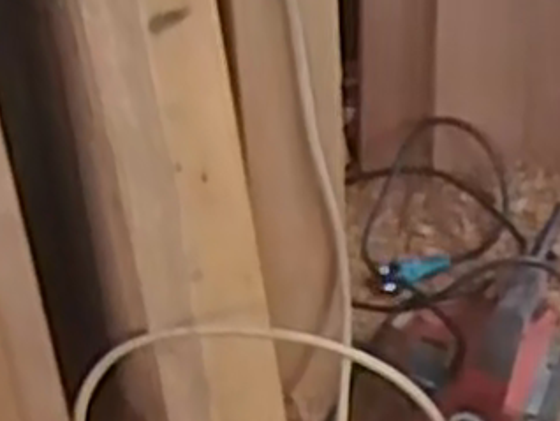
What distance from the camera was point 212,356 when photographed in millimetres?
1091

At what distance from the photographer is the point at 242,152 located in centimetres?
104.1

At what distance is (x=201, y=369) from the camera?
1098 millimetres

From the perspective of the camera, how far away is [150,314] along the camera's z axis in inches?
41.93

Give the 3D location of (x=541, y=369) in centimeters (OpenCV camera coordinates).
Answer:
(24.6, 14.9, 123.1)

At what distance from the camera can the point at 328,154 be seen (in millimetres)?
1126

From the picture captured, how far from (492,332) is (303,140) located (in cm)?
29.8

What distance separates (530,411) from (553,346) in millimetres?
119

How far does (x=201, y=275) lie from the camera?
1.060m

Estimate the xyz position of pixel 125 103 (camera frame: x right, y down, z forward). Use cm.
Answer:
(-11.5, -8.0, 96.7)

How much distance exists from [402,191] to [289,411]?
0.310 metres

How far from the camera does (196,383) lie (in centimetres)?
110.5

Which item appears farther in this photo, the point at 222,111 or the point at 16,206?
the point at 222,111

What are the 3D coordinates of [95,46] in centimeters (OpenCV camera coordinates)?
(-13.3, -11.8, 93.7)

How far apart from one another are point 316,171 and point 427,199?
0.335 m

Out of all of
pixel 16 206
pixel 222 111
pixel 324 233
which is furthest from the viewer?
pixel 324 233

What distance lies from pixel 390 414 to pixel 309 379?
0.088 m

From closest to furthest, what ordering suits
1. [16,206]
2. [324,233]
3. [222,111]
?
1. [16,206]
2. [222,111]
3. [324,233]

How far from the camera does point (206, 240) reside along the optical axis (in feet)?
3.436

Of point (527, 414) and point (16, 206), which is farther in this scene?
point (527, 414)

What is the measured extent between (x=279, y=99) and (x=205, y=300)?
175mm

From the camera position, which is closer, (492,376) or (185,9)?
(185,9)

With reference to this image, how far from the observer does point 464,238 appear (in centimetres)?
143.1
